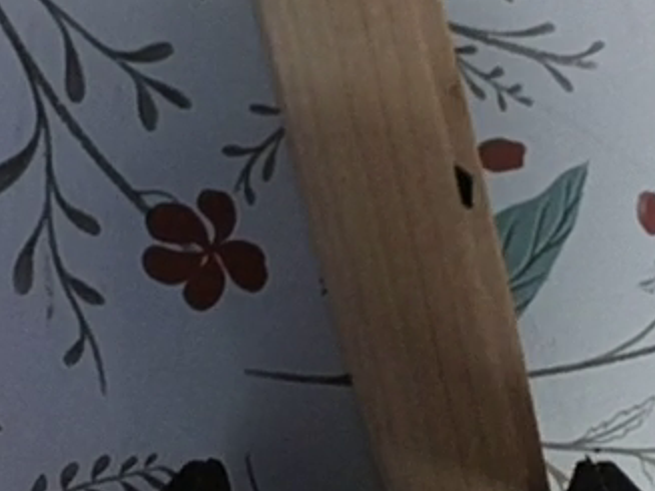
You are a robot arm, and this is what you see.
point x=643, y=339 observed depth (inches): 5
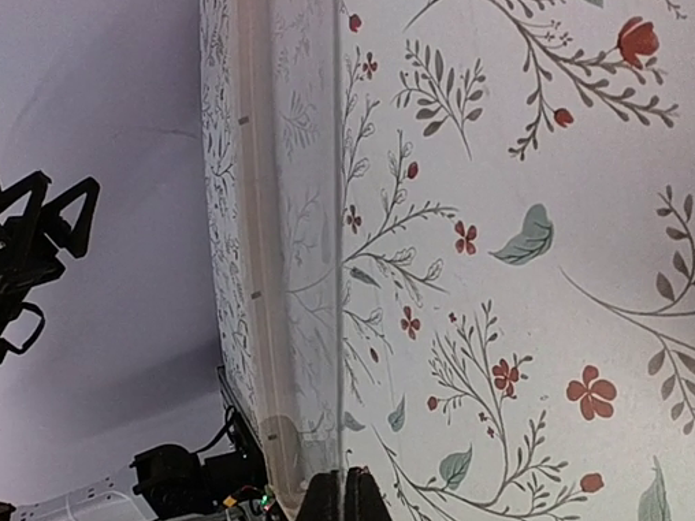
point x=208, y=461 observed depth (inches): 21
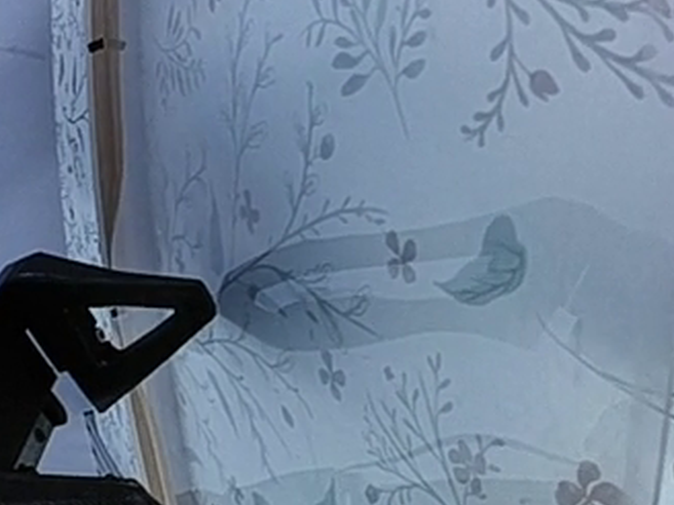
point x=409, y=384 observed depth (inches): 6
